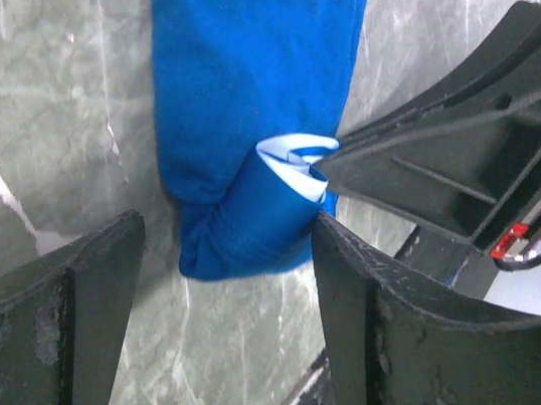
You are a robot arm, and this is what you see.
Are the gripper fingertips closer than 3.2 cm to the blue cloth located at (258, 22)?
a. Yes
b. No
b

